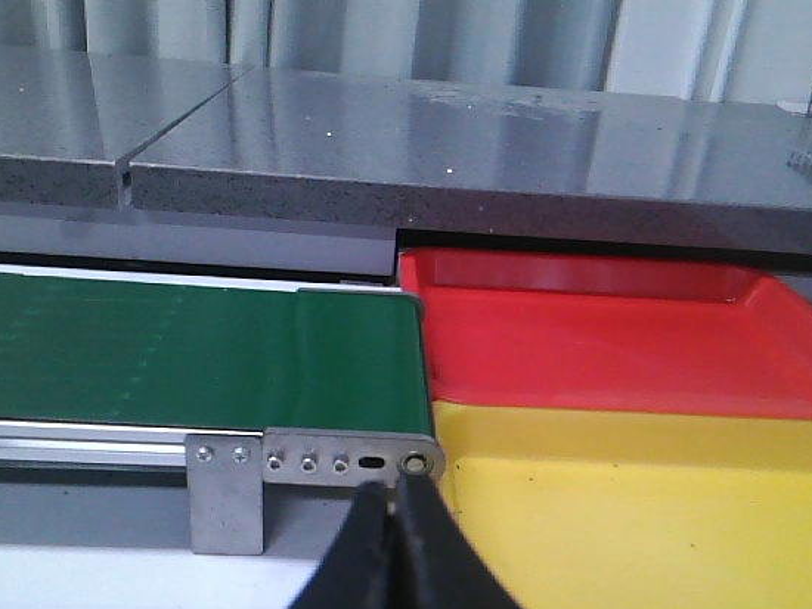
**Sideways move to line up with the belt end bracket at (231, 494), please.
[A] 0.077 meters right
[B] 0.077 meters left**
[B] 0.077 meters left

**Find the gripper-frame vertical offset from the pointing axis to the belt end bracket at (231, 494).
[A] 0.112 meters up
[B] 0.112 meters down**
[B] 0.112 meters down

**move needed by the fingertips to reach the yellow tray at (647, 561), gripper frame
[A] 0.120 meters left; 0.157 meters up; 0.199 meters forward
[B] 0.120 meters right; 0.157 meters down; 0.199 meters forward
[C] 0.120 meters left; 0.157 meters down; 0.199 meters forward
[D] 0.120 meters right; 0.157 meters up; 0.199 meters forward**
[B] 0.120 meters right; 0.157 meters down; 0.199 meters forward

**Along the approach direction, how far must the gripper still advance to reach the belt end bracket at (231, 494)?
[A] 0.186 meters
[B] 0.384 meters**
[A] 0.186 meters

